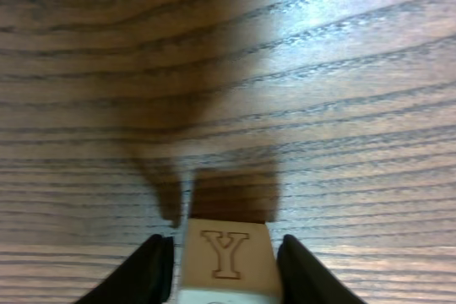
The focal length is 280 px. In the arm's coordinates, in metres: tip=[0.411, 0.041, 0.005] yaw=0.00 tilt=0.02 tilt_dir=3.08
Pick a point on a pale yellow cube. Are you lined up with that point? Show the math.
Pale yellow cube: at (229, 266)
Going straight down, the gripper lands at: (213, 235)
Gap right in the image: about 0.005 m
Gap up in the image: about 0.006 m (measured in the arm's xy plane; from this camera angle, the point appears below the landing spot)
Image right, in the arm's axes = (cos(yaw), sin(yaw)) = (cos(0.00), sin(0.00)) = (1.000, 0.000)
Image up, in the arm's axes = (-sin(yaw), cos(yaw)) = (0.000, 1.000)
Move = gap right * image right + gap up * image up = 0.005 * (1.000, 0.000) + 0.006 * (0.000, 1.000) = (0.005, 0.006) m
Goal = tip + move = (0.411, 0.041) + (0.005, 0.006) = (0.416, 0.047) m
Distance to move = sqrt(0.005^2 + 0.006^2) = 0.008 m
Lined up (within 0.02 m)? 0.008 < 0.02, so yes
